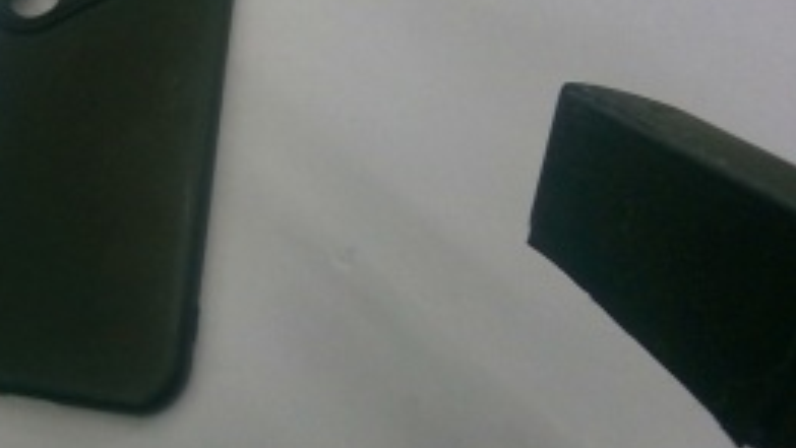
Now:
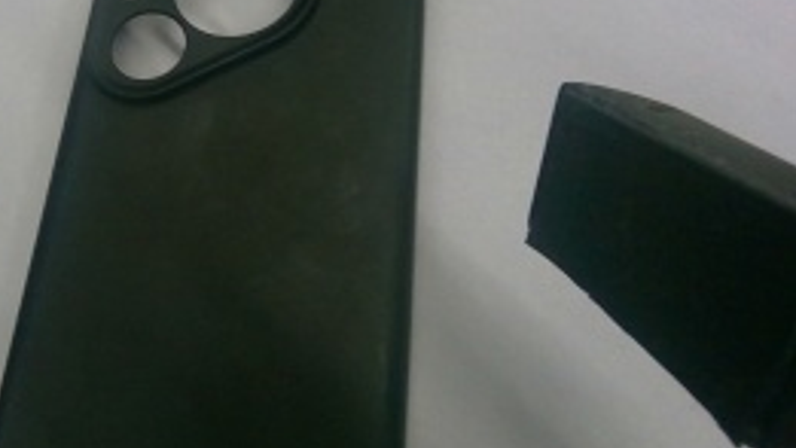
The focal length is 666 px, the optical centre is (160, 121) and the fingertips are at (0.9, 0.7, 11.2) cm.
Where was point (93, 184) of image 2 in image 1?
out of view
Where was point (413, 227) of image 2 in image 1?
[220, 104]
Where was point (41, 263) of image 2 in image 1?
out of view
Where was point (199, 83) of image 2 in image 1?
[72, 17]
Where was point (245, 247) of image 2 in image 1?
[98, 126]
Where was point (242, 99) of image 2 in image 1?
[101, 25]
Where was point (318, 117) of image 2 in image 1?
[153, 34]
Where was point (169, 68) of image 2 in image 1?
[50, 8]
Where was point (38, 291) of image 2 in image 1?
out of view
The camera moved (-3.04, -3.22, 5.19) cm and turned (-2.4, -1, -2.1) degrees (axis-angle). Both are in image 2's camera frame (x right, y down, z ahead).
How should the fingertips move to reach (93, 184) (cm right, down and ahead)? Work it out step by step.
Same point in image 1: out of view, so can't triangulate
Estimated depth ≈ 14.4 cm
Right of the camera = (x − centre x) × depth ÷ focal length = (93 − 160) × 14.4 ÷ 666 = -1.4 cm
Down from the camera = (y − centre y) × depth ÷ focal length = (184 − 121) × 14.4 ÷ 666 = 1.4 cm
From the fingertips = (right, down, depth) − fingertips = (-1.4, 1.4, 14.4) − (0.9, 0.7, 11.2) = (-2.3, 0.7, 3.2) cm
Between the fingers? no
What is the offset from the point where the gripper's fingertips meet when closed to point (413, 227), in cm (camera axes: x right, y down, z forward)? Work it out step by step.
Same point in image 1: (220, 104)
Lens distortion: small
With the camera's turn undone = (220, 104) rotated by (2.4, 1, 2.1) degrees = (233, 78)
Disparity in x = 233 − 413 = -180 px
Pixels from centre = 233 − 160 = 73 px
Depth = (focal length × move right − pixels from centre × move ahead) ÷ disparity = (666 × (-3.04) − 73 × 5.19) ÷ (-180) = (-2024.64 − 378.87) ÷ (-180) = -2403.51 ÷ (-180) = 13.4 cm
Right of the camera = (x − centre x) × depth ÷ focal length = (413 − 160) × 13.4 ÷ 666 = 5.1 cm
Down from the camera = (y − centre y) × depth ÷ focal length = (227 − 121) × 13.4 ÷ 666 = 2.1 cm
From the fingertips = (right, down, depth) − fingertips = (5.1, 2.1, 13.4) − (0.9, 0.7, 11.2) = (4.2, 1.4, 2.2) cm
Between the fingers? no
